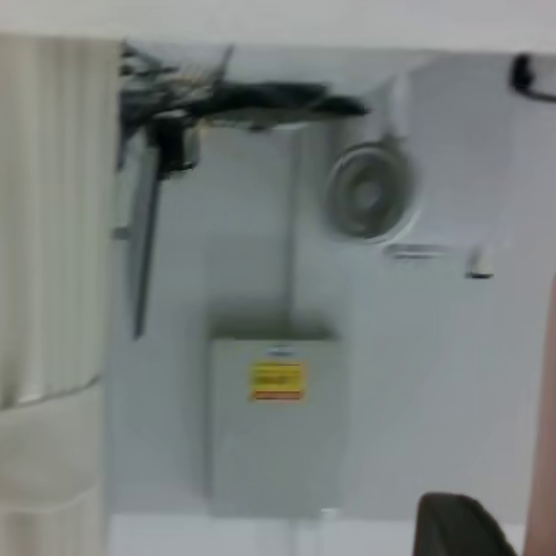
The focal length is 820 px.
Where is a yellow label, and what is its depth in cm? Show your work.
Pixel: (275, 381)
Edge pixels: (251, 379), (304, 379)
Apparent size = 304 − 251 = 53 px
Physical size ≈ 19.4 cm
Distance = focal length × physical size / apparent size = 820 × 19.4 / 53 = 300.2 cm
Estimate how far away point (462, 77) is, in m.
2.472
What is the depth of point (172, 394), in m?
3.074
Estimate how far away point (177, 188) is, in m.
2.912
